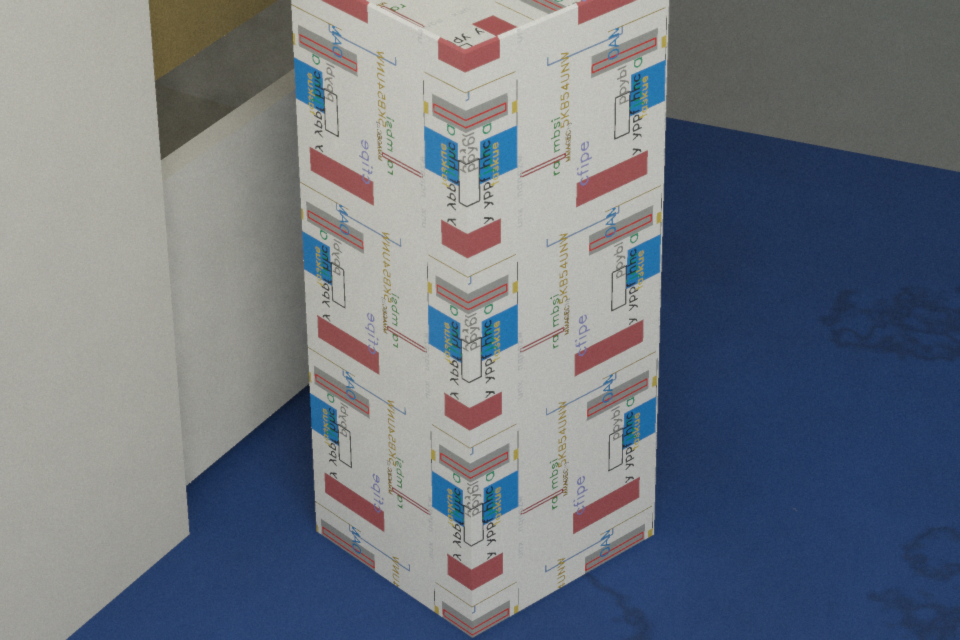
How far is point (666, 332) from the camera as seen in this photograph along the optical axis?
3.142 feet

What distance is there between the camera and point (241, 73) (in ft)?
3.497

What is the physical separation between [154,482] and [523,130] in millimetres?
169

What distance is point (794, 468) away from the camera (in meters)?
0.891

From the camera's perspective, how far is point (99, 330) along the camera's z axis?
2.607ft

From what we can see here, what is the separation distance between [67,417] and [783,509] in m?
0.221

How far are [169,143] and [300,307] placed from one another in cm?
16.9

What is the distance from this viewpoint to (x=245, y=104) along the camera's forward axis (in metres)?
0.860

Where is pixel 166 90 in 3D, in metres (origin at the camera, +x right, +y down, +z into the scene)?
(-0.117, -0.086, 1.088)

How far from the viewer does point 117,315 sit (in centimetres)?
80.0

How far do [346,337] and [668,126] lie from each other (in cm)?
29.7

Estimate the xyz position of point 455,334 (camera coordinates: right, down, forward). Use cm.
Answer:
(-0.7, 0.4, 77.1)

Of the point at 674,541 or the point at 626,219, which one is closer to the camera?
the point at 626,219

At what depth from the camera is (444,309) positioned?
30.35 inches

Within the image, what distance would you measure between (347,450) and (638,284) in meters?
0.098

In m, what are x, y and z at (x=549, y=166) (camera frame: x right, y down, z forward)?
(0.018, -0.040, 0.762)

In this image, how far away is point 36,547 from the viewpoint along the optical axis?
2.616 ft

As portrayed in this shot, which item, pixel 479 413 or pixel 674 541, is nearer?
pixel 479 413

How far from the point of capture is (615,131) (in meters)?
0.775

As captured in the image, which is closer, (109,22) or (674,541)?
(109,22)

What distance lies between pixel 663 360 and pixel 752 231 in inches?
3.53
